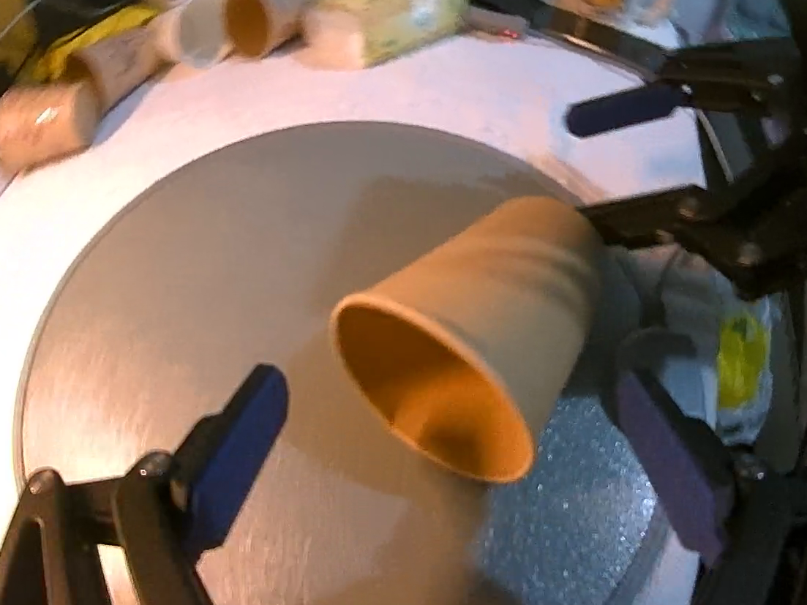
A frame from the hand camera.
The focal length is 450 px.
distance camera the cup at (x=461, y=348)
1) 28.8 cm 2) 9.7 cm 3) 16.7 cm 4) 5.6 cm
2
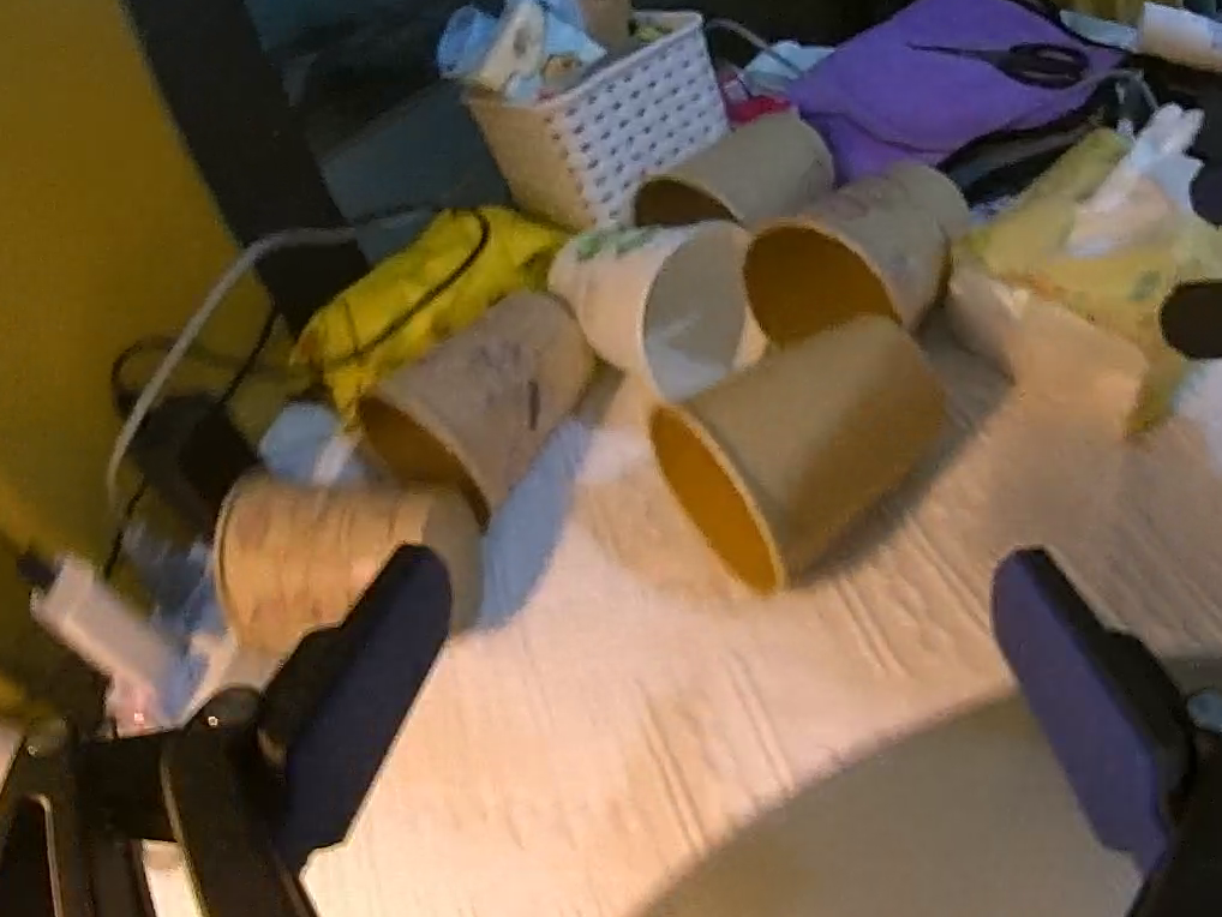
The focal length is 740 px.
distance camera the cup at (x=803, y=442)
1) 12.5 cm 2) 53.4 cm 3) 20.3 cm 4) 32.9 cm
3
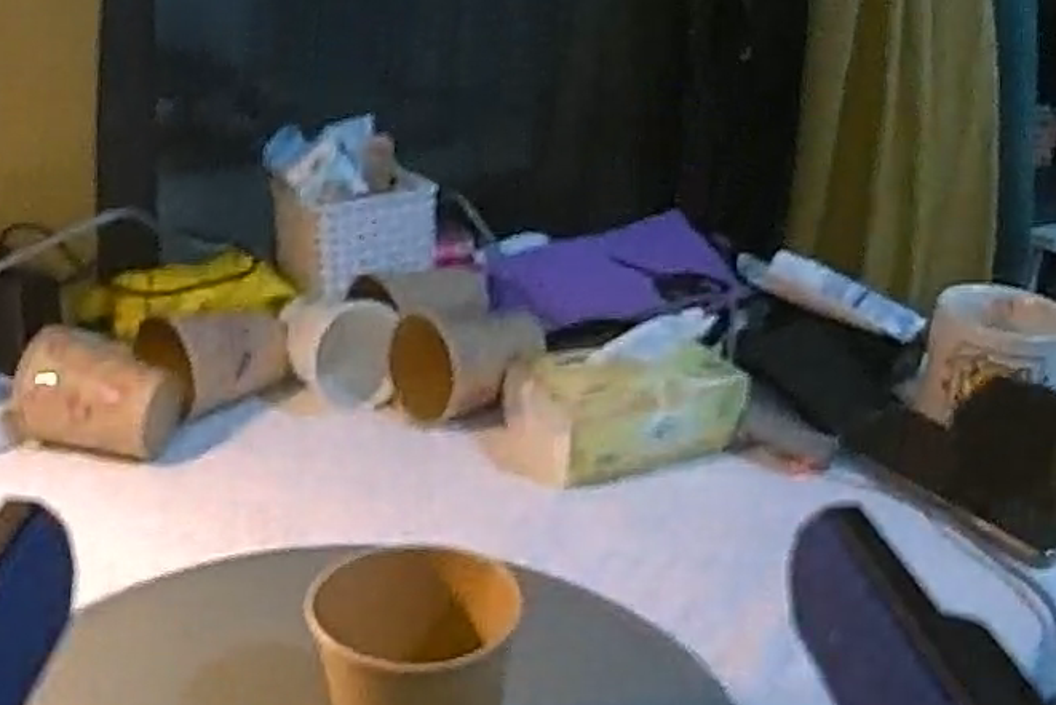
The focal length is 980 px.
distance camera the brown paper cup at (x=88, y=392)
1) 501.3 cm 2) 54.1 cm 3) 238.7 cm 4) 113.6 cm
2
